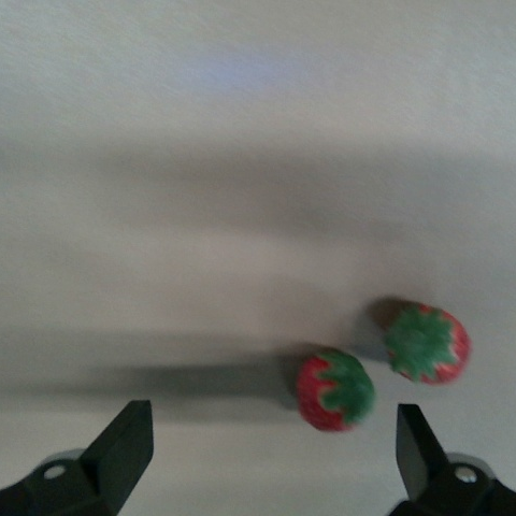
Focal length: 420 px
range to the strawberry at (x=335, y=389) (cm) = 15.7
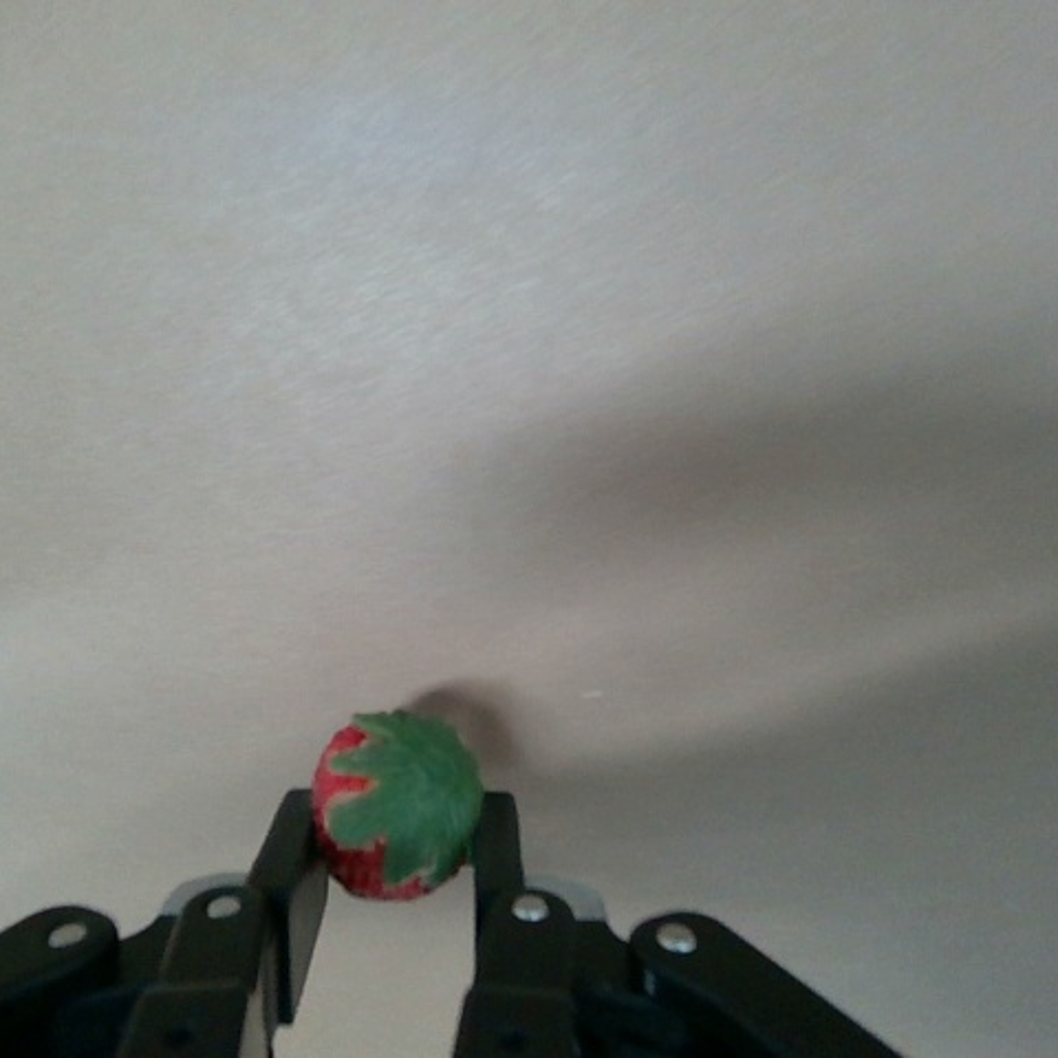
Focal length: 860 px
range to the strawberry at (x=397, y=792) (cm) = 13.3
